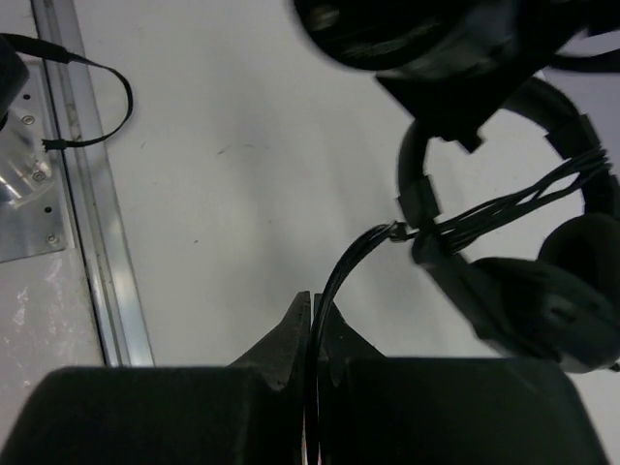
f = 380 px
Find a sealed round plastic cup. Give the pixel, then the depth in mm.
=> I can't answer that: there isn't a sealed round plastic cup in the photo.
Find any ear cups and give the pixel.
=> (528, 292)
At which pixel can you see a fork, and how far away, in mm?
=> No fork in view, so I can't say.
